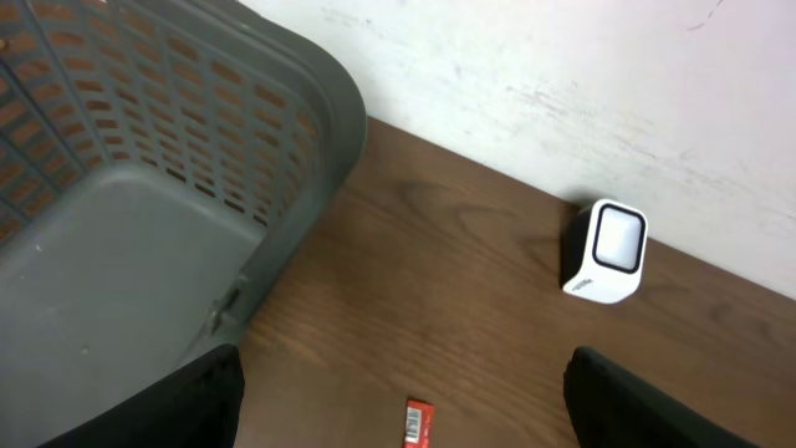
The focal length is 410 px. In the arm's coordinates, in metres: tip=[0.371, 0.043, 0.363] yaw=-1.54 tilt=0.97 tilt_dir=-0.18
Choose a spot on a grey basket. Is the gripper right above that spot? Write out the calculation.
Grey basket: pixel (183, 122)
Going straight down, the gripper lands at: (295, 418)
Gap right in the image: about -0.142 m
Gap up in the image: about 0.244 m
Image right, in the arm's axes = (cos(yaw), sin(yaw)) = (cos(-1.54), sin(-1.54)) = (0.031, -1.000)
Image up, in the arm's axes = (-sin(yaw), cos(yaw)) = (1.000, 0.031)
Move = gap right * image right + gap up * image up = -0.142 * (0.031, -1.000) + 0.244 * (1.000, 0.031) = (0.240, 0.150) m
Target = tip + move = (0.371, 0.043) + (0.240, 0.150) = (0.611, 0.193) m
Distance to move = sqrt(0.240^2 + 0.150^2) = 0.283 m
Lined up (within 0.02 m)? 0.283 >= 0.02, so no
